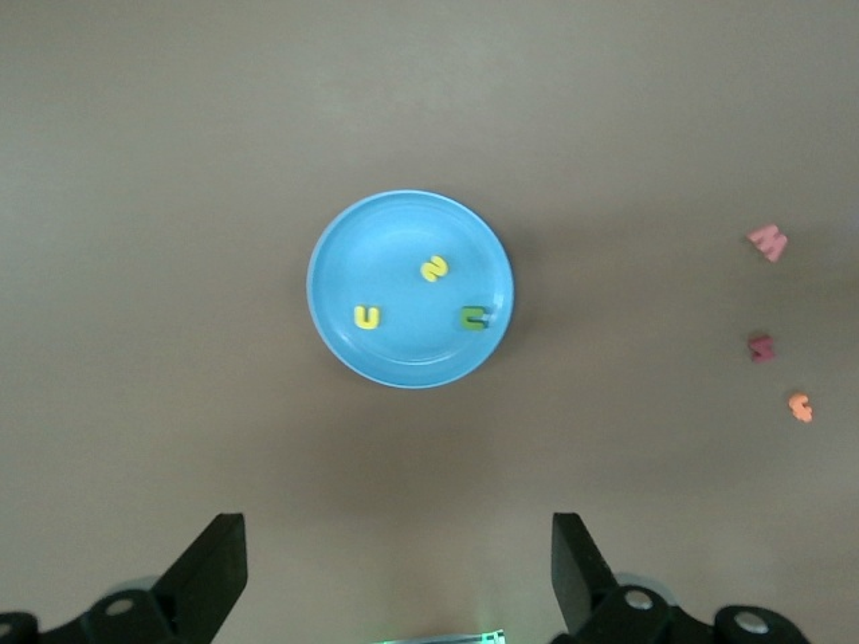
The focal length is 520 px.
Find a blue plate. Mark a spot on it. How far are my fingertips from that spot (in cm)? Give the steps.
Where the fingertips would meet: at (400, 524), depth ≈ 16.4 cm
Blue plate: at (407, 258), depth ≈ 51.0 cm
Forward = object depth - fingertip depth = 51.0 - 16.4 = 34.6 cm
Right of the fingertips ≈ -1.5 cm
Down from the fingertips ≈ -13.0 cm
Straight-line distance = √(forward² + right² + down²) = √(34.6² + (-1.5)² + (-13.0)²) = 37.0 cm
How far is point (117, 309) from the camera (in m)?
0.541
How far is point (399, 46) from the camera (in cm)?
45.6
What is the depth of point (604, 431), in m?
0.568
